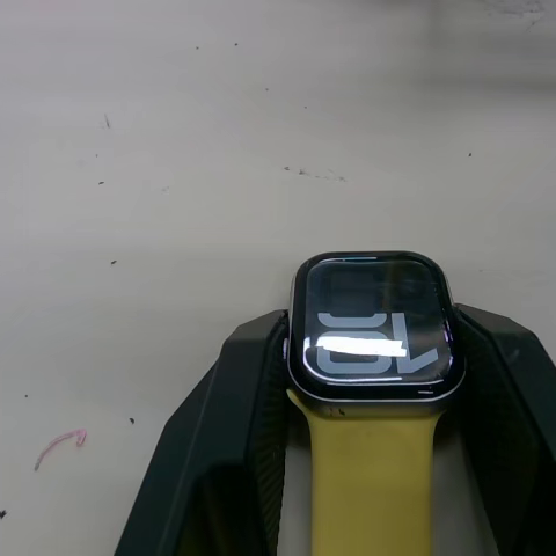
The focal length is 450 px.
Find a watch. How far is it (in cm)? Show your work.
Pixel: (375, 364)
Edge pixels: (294, 403), (447, 403)
Span in the image = 447 − 294 = 153 px
Real span ≈ 2.7 cm
Distance = focal length × real span / span in the image = 450 × 2.7 / 153 = 7.9 cm
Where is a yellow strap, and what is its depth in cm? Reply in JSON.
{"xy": [371, 462], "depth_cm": 7.7}
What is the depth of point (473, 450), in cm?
8.4
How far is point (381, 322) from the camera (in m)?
0.089
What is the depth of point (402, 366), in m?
0.081
